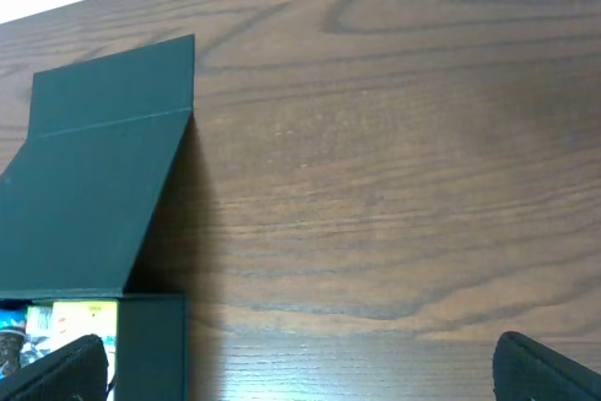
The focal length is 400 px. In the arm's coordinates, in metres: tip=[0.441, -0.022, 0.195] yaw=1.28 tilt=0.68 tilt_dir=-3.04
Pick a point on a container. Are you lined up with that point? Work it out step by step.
Container: at (90, 184)
Going straight down, the gripper lands at: (380, 320)
Error right in the picture ≈ -0.238 m
Error up in the picture ≈ 0.109 m
Picture right, in the arm's axes = (cos(yaw), sin(yaw)) = (cos(1.28), sin(1.28)) = (0.287, 0.958)
Picture up, in the arm's axes = (-sin(yaw), cos(yaw)) = (-0.958, 0.287)
Move = error right * picture right + error up * picture up = -0.238 * (0.287, 0.958) + 0.109 * (-0.958, 0.287) = (-0.173, -0.197) m
New position = tip + move = (0.441, -0.022) + (-0.173, -0.197) = (0.268, -0.219) m
Length of the move = sqrt((-0.173)^2 + (-0.197)^2) = 0.262 m
Lined up (within 0.02 m)? 0.262 >= 0.02, so no
